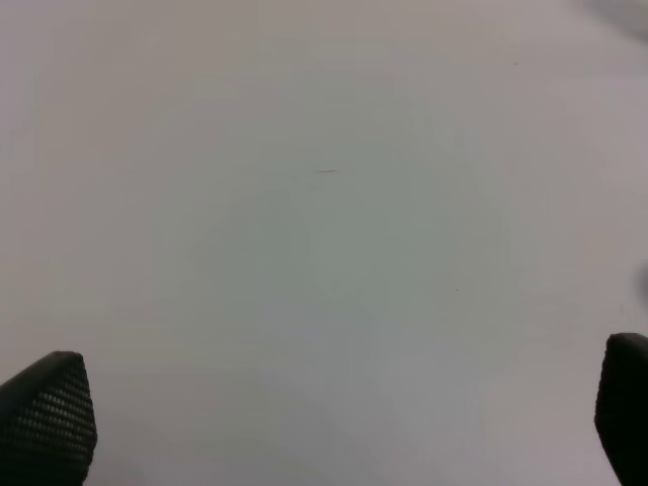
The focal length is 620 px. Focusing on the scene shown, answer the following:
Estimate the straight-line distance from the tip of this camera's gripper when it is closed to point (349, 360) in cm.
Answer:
25.8

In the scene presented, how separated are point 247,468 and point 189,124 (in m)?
0.258

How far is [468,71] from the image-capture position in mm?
511

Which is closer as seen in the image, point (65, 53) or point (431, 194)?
point (431, 194)

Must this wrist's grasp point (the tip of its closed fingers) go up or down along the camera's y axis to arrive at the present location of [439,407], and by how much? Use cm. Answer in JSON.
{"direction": "down", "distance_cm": 6.7}

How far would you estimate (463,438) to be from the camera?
352mm

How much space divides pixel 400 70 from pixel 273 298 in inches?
9.10

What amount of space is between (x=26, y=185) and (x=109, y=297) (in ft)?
0.369

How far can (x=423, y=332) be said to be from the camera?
386mm

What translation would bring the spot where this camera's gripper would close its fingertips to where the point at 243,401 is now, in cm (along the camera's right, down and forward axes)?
(-5.2, 6.4, 24.0)

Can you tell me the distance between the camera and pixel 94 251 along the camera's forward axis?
0.410m

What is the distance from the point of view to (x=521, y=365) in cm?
37.6

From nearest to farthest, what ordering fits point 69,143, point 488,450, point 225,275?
point 488,450, point 225,275, point 69,143

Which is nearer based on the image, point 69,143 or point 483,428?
point 483,428

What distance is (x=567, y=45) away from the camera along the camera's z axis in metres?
0.531

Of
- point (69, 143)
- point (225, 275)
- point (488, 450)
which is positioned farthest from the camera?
point (69, 143)

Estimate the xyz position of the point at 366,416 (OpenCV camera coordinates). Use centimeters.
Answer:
(2.2, 10.0, 35.7)

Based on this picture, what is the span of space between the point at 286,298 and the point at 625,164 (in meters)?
0.273

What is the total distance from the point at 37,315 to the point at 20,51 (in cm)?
24.5

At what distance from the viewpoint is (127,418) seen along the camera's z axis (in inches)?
13.91

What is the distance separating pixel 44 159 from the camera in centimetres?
44.8

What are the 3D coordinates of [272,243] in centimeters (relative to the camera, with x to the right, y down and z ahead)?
(-3.7, 0.0, 41.8)

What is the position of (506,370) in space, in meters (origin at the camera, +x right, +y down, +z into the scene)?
(0.108, 0.076, 0.375)

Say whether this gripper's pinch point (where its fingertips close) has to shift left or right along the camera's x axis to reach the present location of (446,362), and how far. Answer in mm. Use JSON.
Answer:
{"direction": "right", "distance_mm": 69}

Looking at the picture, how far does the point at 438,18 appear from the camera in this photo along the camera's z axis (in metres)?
0.544

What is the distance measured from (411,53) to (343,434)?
1.060 feet
